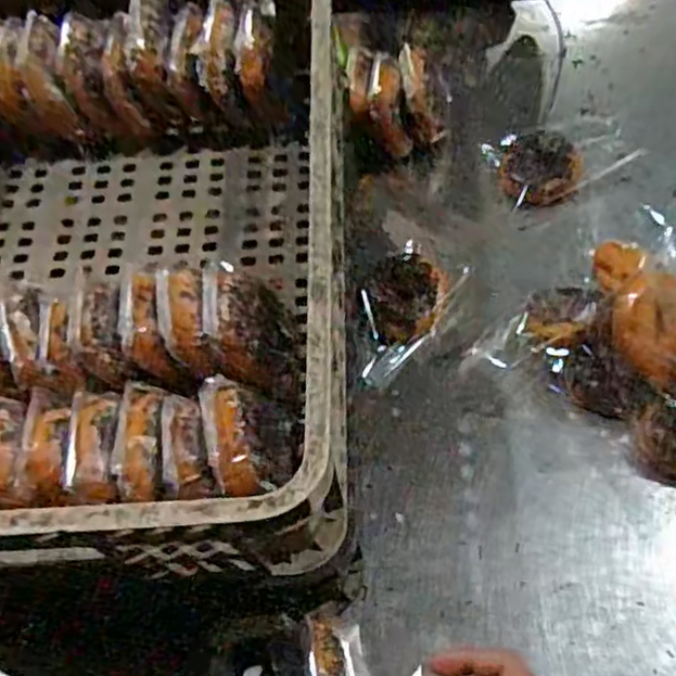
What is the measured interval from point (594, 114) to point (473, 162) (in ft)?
0.596

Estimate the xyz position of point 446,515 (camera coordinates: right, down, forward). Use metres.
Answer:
(0.109, 0.181, 0.681)

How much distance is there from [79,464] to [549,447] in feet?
1.480

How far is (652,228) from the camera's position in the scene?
770mm

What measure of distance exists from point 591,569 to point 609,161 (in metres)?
0.517

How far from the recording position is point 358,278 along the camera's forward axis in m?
0.807

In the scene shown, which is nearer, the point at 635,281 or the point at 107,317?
the point at 107,317

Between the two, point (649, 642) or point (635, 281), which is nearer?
point (649, 642)

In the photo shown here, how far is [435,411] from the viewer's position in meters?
0.752

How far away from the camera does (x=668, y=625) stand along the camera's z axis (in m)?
0.591

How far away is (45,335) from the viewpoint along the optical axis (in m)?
0.580

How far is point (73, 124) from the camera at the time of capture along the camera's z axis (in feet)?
2.600

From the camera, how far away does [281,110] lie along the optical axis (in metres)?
0.781

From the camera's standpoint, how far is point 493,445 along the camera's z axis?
2.363 ft

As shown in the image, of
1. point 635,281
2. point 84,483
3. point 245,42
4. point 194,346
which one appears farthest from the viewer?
point 245,42

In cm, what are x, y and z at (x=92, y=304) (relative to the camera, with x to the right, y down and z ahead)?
(-18.5, -1.9, 57.7)

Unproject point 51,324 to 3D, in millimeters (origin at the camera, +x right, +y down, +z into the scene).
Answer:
(-219, -3, 582)

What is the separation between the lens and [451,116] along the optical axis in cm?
99.1

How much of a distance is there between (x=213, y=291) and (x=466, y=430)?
0.313 meters

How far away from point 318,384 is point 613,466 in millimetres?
383

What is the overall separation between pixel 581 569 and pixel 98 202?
2.003 feet

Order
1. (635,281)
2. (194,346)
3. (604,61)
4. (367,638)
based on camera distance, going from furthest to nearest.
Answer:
(604,61)
(635,281)
(367,638)
(194,346)
